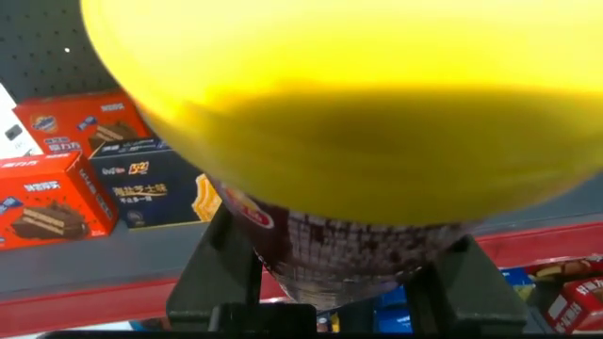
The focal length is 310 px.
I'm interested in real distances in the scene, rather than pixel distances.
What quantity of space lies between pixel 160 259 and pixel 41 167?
148 millimetres

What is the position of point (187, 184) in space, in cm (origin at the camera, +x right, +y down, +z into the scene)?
(-11.9, 1.0, 32.8)

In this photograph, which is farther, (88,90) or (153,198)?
(88,90)

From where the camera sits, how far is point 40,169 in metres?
0.303

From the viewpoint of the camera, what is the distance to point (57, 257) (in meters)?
0.337

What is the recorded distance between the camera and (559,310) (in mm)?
613

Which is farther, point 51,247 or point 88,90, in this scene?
point 88,90

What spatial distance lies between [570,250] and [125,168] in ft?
1.607

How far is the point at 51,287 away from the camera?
12.04 inches

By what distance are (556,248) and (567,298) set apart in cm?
37.3

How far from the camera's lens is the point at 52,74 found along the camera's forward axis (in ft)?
1.479

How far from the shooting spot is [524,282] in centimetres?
57.2

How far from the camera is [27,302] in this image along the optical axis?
298 millimetres

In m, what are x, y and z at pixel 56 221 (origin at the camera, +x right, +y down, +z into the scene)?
(-0.265, 0.051, 0.334)

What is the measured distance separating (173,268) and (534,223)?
393 mm

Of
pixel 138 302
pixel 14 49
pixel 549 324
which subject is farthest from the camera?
pixel 549 324

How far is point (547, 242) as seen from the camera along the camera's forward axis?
0.342 m

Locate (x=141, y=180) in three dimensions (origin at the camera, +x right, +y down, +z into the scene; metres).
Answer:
(-0.165, 0.006, 0.323)

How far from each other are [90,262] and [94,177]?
0.091 m

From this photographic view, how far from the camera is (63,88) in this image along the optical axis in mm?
463

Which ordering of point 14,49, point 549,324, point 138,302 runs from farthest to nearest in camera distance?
1. point 549,324
2. point 14,49
3. point 138,302

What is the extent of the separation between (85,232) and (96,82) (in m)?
0.242

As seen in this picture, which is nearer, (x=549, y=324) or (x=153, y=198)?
(x=153, y=198)
